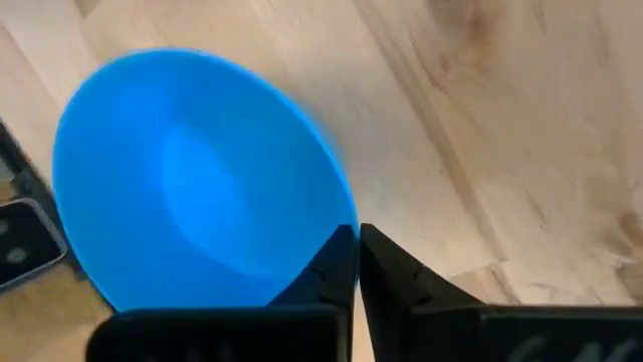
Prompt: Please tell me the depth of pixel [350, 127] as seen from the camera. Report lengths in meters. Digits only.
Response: 0.139

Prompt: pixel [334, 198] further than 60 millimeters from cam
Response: Yes

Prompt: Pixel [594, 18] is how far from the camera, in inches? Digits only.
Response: 4.1

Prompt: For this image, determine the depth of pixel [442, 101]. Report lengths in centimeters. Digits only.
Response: 12.6

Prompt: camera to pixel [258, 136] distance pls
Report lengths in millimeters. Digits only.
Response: 131

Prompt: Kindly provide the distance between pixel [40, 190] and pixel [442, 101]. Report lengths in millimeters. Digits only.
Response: 242

